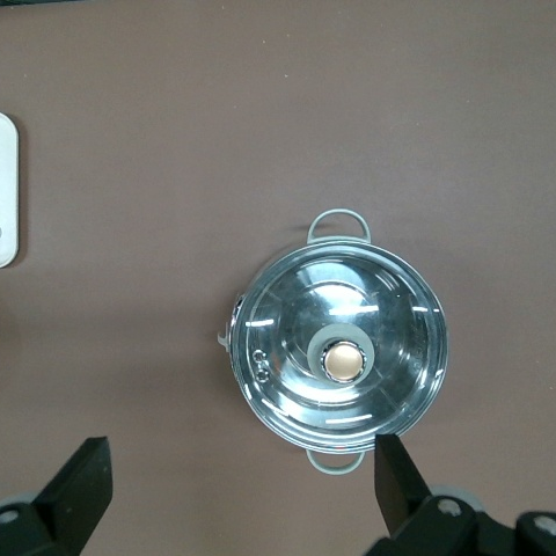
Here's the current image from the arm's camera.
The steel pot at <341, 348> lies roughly 30.2 centimeters from the fingertips.
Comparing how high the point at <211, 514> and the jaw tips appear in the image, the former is lower.
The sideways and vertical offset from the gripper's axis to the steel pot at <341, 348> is 8.3 centimeters right and 4.3 centimeters down.
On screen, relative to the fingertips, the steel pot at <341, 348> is higher.
